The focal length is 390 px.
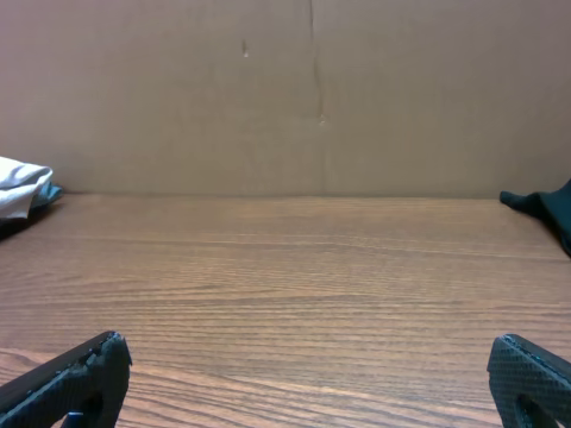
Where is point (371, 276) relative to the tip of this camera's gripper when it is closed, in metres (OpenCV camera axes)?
(0.092, 0.036, 0.337)

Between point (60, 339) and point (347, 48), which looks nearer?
point (60, 339)

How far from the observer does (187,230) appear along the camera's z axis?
589mm

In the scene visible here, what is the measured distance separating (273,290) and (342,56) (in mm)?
334

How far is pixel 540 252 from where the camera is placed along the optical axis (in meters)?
0.435

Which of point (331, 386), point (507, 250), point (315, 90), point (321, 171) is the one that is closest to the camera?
point (331, 386)

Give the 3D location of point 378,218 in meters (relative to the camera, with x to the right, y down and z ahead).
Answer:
(0.137, 0.006, 0.557)

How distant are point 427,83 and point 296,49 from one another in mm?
189

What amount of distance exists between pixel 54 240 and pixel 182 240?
0.685ft

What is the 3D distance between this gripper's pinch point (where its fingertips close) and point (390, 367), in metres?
0.252

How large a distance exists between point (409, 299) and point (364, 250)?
0.346ft

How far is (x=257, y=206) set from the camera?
641 mm

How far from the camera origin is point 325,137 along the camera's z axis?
1.956 feet

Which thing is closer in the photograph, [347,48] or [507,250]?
[507,250]

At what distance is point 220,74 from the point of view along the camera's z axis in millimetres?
585

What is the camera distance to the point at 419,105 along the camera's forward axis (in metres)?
0.541

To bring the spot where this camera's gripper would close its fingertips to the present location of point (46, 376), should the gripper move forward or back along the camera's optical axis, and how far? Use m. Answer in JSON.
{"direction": "back", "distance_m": 0.024}

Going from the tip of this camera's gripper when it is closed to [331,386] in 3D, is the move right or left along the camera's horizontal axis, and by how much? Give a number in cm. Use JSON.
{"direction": "right", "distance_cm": 3.1}

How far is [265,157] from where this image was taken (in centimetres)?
63.8

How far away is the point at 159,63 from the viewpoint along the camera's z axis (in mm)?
600

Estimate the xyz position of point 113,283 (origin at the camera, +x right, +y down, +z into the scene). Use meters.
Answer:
(-0.207, 0.084, 0.477)

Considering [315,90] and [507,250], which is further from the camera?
[315,90]

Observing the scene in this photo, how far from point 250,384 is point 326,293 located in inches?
5.24

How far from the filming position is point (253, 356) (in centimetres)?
34.5

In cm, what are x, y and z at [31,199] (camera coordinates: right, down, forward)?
(-41.4, -2.4, 65.2)

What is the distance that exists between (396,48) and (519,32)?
6.00 inches

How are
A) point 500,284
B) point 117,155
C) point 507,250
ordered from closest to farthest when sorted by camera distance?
point 500,284
point 507,250
point 117,155
